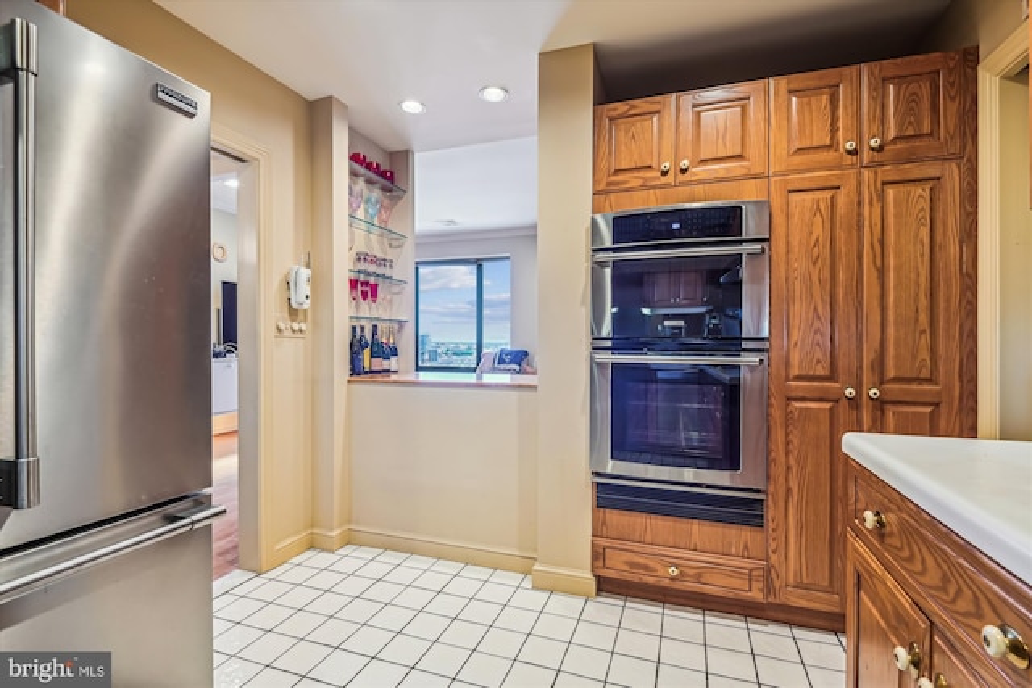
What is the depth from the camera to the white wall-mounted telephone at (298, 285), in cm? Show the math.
Opposite edges: (299, 266), (298, 310)
True span parallel to the image plane ≈ 23.3 cm
Apparent span = √((299 − 298)² + (310 − 266)²) = 44 px
Focal length ≈ 490 px
Depth = focal length × true span ÷ apparent span = 490 × 23.3 ÷ 44 = 259.5 cm
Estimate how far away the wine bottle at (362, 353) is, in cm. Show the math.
Opposite edges: (361, 325), (360, 374)
True span parallel to the image plane ≈ 30.6 cm
Apparent span = √((361 − 360)² + (374 − 325)²) = 49 px
Depth = focal length × true span ÷ apparent span = 490 × 30.6 ÷ 49 = 306.0 cm
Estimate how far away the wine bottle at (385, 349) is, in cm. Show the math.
Opposite edges: (385, 327), (386, 371)
True span parallel to the image plane ≈ 28.9 cm
Apparent span = √((386 − 385)² + (371 − 327)²) = 44 px
Depth = focal length × true span ÷ apparent span = 490 × 28.9 ÷ 44 = 321.8 cm
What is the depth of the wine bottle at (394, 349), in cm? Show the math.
Opposite edges: (393, 333), (394, 372)
True span parallel to the image plane ≈ 26.9 cm
Apparent span = √((394 − 393)² + (372 − 333)²) = 39 px
Depth = focal length × true span ÷ apparent span = 490 × 26.9 ÷ 39 = 338.0 cm
